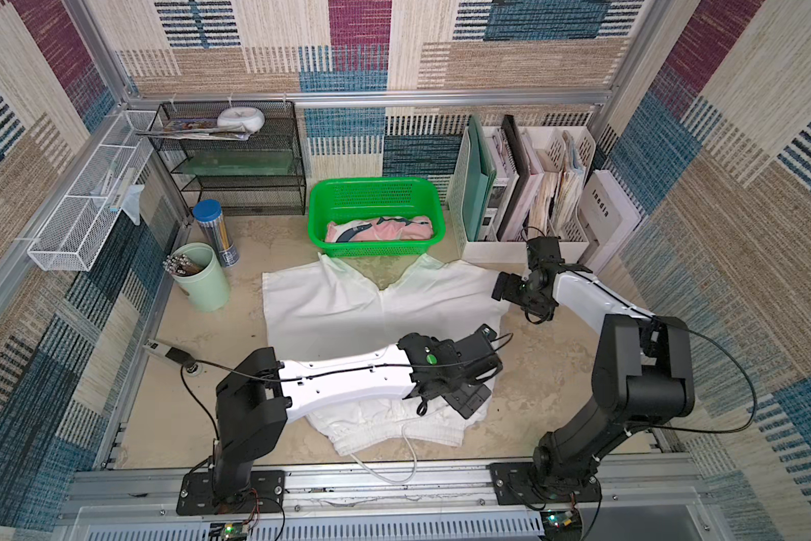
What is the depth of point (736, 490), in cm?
69.4
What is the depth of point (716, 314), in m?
0.715
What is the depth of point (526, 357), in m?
0.920
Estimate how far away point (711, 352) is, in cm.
72.6
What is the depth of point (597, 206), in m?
0.987
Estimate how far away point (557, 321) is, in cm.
98.1
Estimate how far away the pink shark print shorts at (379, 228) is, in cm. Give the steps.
Opposite edges: (326, 231), (432, 226)
Physical size ~ 29.7 cm
Apparent size = sqrt((432 - 326)**2 + (231 - 226)**2) = 106 px
Focal length ~ 390 px
Depth = focal length * physical size / apparent size = 390 * 29.7 / 106 = 109.3 cm
